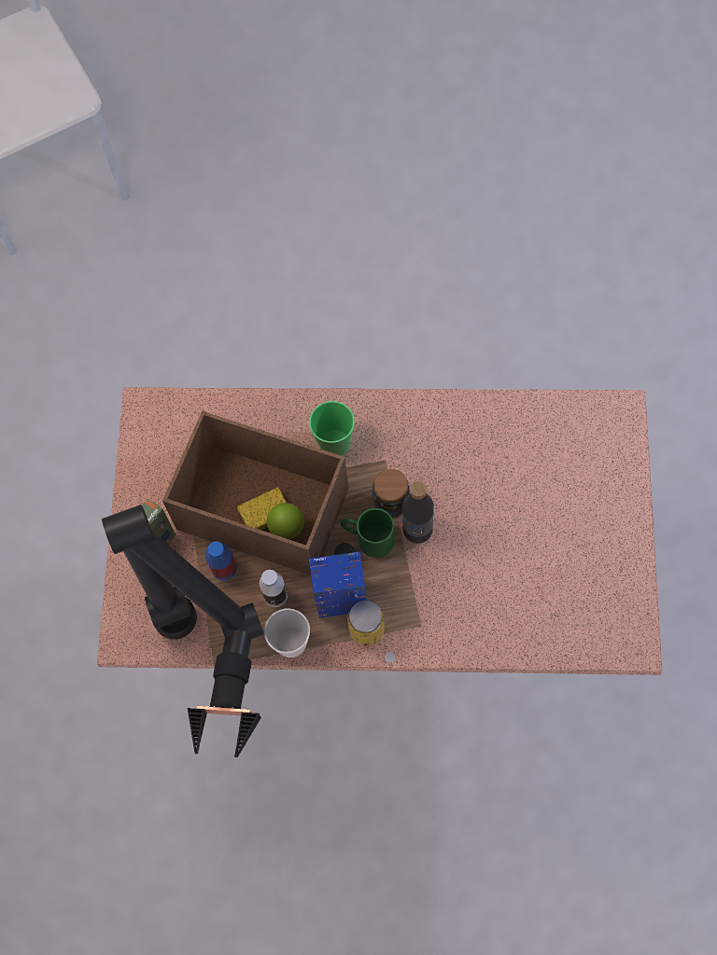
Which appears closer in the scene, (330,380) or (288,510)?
(288,510)

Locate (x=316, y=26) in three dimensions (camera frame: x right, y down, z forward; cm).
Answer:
(-13.7, -145.9, 432.0)

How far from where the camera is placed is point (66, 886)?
337.2cm

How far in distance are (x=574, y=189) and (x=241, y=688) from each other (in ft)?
7.263

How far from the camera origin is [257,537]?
2561 mm

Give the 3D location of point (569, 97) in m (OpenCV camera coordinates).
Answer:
(0.662, -1.190, 4.183)

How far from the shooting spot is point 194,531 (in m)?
2.680

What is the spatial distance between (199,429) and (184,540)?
0.794ft

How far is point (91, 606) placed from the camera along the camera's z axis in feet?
11.932

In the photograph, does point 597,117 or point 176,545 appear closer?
point 176,545

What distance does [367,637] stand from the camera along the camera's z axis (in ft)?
8.375

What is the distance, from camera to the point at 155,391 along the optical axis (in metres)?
2.835

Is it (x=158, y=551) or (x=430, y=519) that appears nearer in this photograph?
(x=158, y=551)

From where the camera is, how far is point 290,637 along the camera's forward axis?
8.610 feet

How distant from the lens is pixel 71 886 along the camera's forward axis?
11.061 ft

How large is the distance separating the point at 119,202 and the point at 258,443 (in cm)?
172.2

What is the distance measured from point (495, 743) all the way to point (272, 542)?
118.9 centimetres
